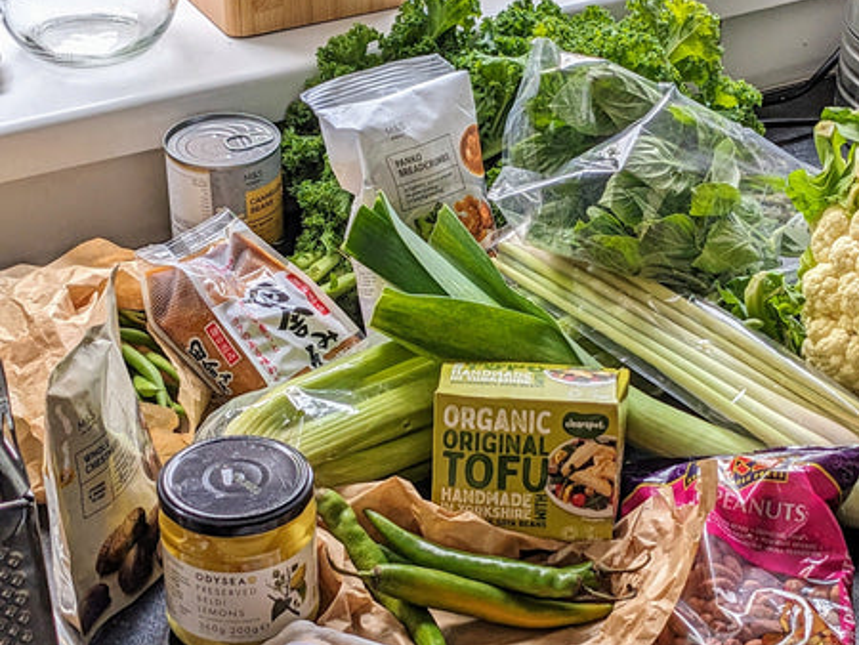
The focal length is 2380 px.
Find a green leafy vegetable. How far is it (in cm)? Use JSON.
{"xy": [501, 75], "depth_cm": 170.2}
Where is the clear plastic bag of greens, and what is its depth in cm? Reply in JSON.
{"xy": [640, 178], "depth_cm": 157.7}
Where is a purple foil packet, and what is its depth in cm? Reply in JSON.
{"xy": [754, 603], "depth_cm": 138.8}
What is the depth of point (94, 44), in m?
1.71
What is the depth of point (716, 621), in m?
1.39
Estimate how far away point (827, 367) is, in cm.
152.5
